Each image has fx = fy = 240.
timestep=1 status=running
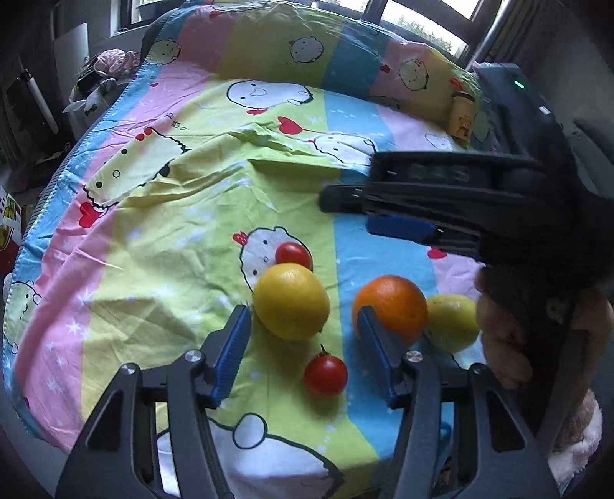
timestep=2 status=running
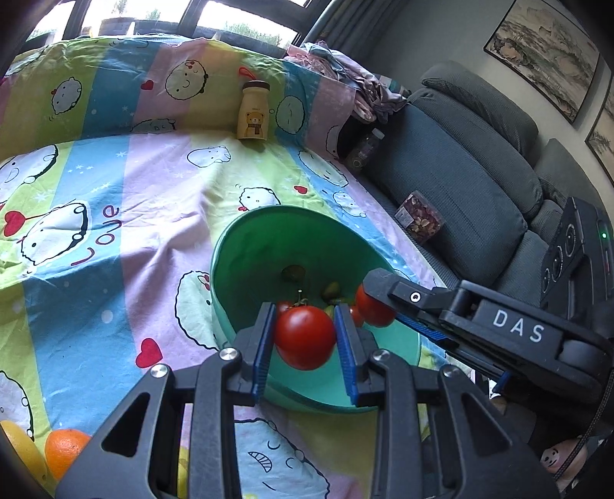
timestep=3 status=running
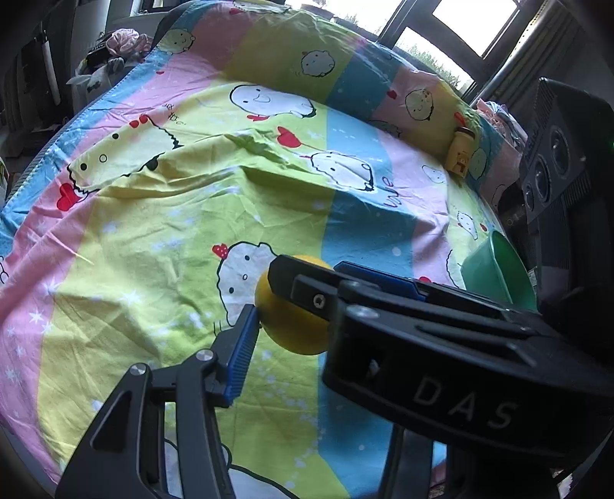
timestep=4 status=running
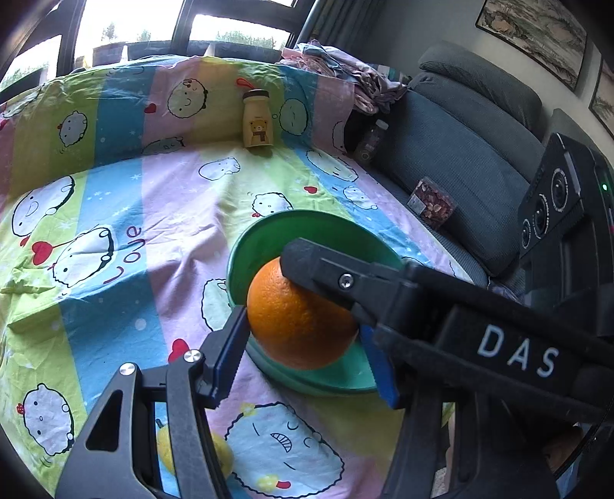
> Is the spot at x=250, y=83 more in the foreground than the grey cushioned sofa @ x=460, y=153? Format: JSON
{"value": true}
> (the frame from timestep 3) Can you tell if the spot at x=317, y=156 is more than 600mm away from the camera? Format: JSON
{"value": false}
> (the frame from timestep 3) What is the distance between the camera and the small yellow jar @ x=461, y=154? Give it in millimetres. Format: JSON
{"value_mm": 475}
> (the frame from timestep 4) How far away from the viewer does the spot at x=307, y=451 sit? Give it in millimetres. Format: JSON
{"value_mm": 134}
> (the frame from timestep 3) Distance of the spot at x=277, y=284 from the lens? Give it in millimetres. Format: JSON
{"value_mm": 101}
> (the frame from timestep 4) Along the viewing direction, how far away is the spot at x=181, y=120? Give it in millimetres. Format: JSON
{"value_mm": 388}
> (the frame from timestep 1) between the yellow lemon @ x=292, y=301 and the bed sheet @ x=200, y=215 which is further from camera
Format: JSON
{"value": "bed sheet"}
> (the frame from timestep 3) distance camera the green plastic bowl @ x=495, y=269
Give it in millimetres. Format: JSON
{"value_mm": 199}
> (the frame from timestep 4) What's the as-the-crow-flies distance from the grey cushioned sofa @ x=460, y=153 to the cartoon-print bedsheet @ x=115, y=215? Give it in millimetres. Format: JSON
{"value_mm": 850}
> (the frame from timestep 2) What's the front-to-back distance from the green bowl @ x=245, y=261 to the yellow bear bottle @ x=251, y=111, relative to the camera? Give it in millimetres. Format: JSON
{"value_mm": 175}
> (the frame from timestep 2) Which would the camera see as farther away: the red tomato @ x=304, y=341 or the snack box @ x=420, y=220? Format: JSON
{"value": "snack box"}
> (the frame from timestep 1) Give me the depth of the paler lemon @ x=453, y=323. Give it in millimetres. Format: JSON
{"value_mm": 160}
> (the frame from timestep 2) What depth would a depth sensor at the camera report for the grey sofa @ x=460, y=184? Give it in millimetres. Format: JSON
{"value_mm": 592}
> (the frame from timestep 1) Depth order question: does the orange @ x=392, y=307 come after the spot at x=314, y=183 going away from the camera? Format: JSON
{"value": false}
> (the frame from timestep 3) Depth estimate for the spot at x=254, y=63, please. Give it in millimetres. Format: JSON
{"value_mm": 375}
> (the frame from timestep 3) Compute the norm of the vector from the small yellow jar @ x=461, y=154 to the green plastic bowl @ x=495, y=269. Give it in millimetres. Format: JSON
{"value_mm": 429}
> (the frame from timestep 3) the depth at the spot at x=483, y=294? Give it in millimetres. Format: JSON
{"value_mm": 213}
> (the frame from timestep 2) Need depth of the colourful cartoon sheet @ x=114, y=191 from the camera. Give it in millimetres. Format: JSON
{"value_mm": 214}
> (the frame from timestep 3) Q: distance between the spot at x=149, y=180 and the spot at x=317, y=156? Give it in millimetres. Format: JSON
{"value_mm": 210}
